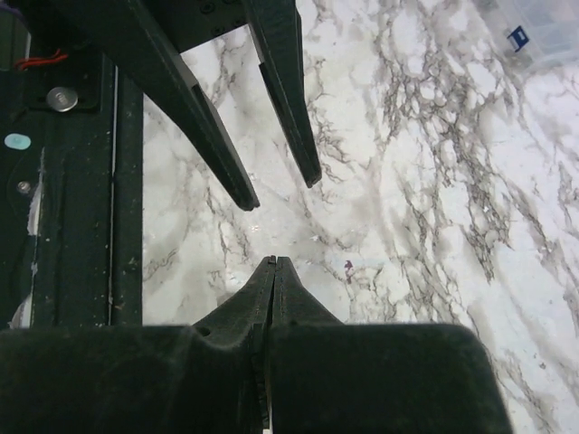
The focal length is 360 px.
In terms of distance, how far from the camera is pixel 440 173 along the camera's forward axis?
1.438 ft

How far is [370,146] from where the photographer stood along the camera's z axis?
16.96 inches

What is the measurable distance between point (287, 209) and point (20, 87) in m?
0.31

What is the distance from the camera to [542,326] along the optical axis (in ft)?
1.32

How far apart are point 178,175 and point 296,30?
290 millimetres

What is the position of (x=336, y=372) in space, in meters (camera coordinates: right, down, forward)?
(0.004, 0.013, 0.030)

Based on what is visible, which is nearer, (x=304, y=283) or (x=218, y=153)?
(x=218, y=153)

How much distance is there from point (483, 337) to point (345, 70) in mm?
361

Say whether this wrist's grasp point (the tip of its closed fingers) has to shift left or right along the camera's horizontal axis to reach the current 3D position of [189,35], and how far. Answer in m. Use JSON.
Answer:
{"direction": "left", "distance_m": 0.038}

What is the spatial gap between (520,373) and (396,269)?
0.573ft

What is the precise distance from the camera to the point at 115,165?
14.58 inches

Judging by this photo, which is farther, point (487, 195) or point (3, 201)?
point (487, 195)

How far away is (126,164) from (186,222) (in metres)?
0.09

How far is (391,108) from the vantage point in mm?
453

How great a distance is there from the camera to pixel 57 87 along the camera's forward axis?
374 mm

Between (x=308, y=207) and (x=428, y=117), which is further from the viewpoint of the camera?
(x=428, y=117)

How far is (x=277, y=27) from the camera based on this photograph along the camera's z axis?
11.0 cm

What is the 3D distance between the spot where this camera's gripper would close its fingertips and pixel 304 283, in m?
0.22

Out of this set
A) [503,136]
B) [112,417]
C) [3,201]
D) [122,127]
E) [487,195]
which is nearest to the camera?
[112,417]

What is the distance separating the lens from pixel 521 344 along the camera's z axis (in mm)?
390

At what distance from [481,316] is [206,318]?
15.49 inches

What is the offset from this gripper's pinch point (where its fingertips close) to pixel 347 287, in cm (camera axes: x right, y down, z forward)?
(6.4, 5.1, 22.4)

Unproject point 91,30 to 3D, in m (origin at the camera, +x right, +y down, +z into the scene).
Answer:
(-0.058, -0.054, 0.101)

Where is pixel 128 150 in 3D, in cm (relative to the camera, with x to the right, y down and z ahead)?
(-17.5, -7.4, 37.7)

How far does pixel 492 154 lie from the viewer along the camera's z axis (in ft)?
1.52

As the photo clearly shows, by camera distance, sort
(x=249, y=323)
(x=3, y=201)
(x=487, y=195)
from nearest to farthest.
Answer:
(x=249, y=323) → (x=3, y=201) → (x=487, y=195)

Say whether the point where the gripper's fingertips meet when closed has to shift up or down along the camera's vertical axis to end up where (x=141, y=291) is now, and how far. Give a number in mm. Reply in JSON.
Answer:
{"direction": "down", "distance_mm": 50}
